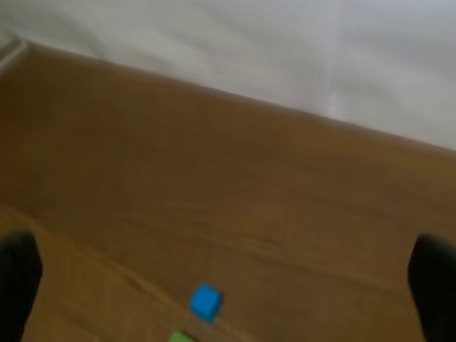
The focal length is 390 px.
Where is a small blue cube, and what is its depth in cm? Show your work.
Position in the image: (206, 298)
Edges: (192, 296), (217, 308)
Span in the image = √((217 - 192)² + (308 - 296)²) = 28 px
Real span ≈ 3.2 cm
Distance from the camera = focal length × real span / span in the image = 390 × 3.2 / 28 = 44.6 cm
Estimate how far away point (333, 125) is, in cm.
65.3
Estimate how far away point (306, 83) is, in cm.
66.0
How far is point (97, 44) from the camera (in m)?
0.869
